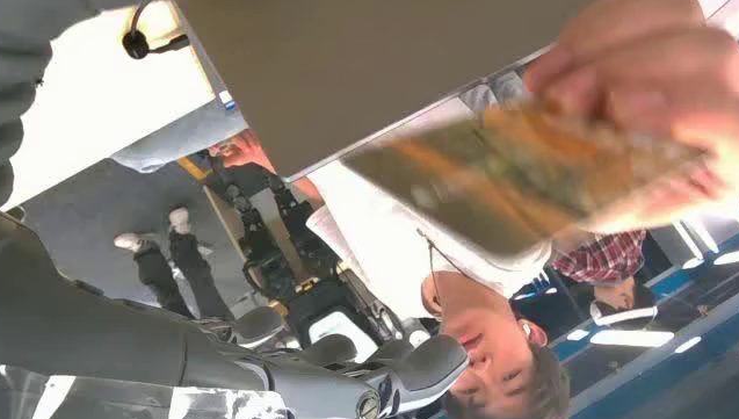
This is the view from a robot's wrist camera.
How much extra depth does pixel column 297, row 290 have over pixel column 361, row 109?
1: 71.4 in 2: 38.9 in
1
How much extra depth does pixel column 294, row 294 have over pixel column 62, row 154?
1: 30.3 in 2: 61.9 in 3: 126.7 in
2
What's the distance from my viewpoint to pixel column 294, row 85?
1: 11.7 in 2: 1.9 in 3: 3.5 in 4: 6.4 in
1
